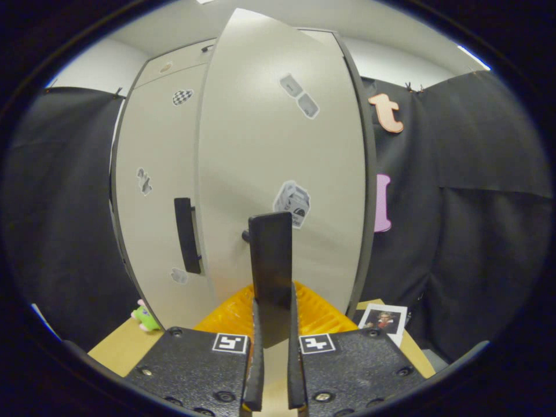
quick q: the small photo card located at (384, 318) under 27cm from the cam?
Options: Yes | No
No
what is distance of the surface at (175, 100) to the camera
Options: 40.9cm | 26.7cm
26.7cm
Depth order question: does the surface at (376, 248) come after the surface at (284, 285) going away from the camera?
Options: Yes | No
Yes
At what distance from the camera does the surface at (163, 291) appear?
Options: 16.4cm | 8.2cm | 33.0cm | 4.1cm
33.0cm
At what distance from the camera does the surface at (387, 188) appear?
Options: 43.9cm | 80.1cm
80.1cm
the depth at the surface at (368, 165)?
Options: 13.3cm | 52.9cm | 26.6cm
26.6cm
